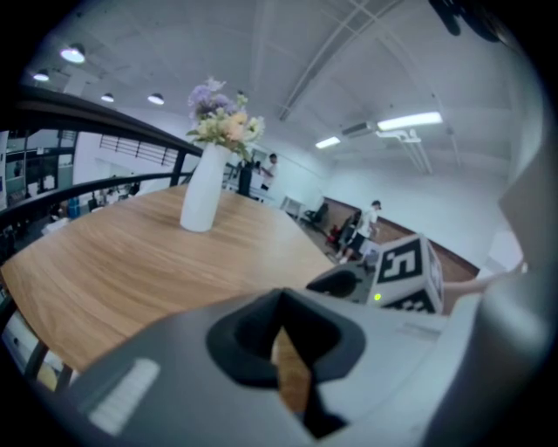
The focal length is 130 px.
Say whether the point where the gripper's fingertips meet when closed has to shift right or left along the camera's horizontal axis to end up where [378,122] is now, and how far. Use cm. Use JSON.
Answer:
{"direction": "right", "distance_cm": 185.2}

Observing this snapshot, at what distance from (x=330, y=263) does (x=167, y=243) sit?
54.7cm

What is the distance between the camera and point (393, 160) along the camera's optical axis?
2823 millimetres

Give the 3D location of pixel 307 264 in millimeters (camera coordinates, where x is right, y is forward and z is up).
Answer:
(94, 433, -138)

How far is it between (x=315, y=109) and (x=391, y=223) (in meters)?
3.648

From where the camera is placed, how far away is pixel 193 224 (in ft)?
1.043

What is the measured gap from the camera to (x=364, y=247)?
8.539 feet

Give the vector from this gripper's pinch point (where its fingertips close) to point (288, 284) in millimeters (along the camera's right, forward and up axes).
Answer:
(12, 185, -90)

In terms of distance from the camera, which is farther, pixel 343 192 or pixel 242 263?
pixel 343 192

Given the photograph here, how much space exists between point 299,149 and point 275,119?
59.27 inches

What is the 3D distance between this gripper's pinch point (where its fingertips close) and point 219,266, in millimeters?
201

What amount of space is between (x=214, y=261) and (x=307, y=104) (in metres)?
4.339

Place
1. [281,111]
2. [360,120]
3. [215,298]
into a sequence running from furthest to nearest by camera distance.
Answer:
[281,111]
[360,120]
[215,298]

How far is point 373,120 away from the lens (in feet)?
7.328

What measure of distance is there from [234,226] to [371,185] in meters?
4.292

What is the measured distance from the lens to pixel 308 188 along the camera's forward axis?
17.457ft

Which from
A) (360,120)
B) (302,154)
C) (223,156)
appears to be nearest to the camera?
(223,156)

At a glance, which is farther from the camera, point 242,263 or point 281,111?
point 281,111

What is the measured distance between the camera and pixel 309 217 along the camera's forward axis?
5.060 metres

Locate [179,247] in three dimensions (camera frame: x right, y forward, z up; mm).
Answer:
(-221, 244, -52)

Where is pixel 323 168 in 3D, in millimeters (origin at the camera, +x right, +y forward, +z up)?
(1894, 5247, 2365)

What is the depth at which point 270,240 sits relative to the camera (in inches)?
19.24

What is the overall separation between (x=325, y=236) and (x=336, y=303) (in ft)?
15.835

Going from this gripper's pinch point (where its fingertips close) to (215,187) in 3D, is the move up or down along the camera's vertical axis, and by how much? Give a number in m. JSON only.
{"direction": "up", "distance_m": 0.151}

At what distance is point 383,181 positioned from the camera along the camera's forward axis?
3065 millimetres

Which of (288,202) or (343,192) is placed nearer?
(343,192)

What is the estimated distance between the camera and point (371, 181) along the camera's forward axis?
342.5 cm
